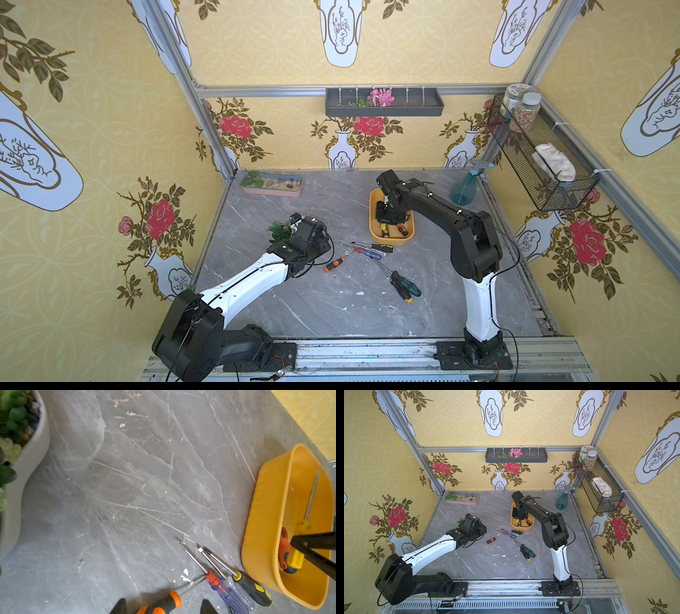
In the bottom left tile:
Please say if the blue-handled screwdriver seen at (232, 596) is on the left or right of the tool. right
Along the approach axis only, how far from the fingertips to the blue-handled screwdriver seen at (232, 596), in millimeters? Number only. 104
